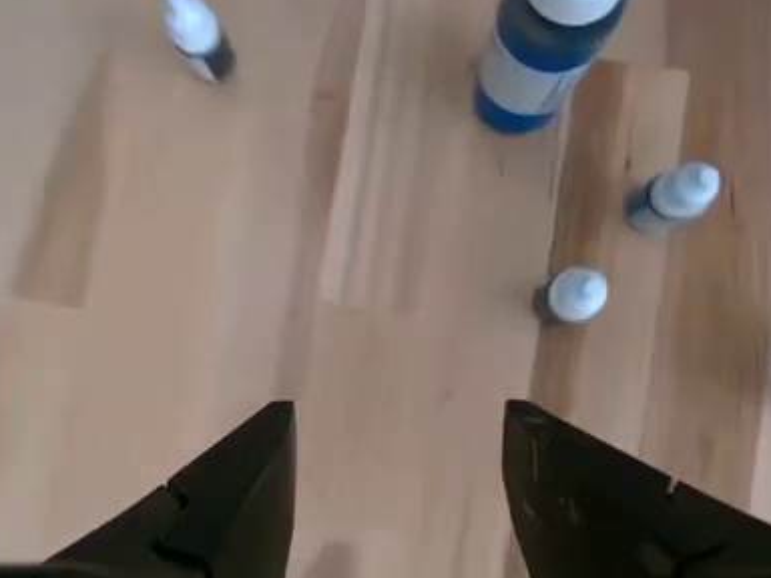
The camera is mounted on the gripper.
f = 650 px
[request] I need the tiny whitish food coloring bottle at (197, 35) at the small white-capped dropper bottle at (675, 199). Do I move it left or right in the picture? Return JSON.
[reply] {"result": "right"}
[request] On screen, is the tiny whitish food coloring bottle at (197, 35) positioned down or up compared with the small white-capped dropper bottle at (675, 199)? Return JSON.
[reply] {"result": "up"}
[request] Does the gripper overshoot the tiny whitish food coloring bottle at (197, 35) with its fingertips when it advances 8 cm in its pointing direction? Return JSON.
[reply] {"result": false}
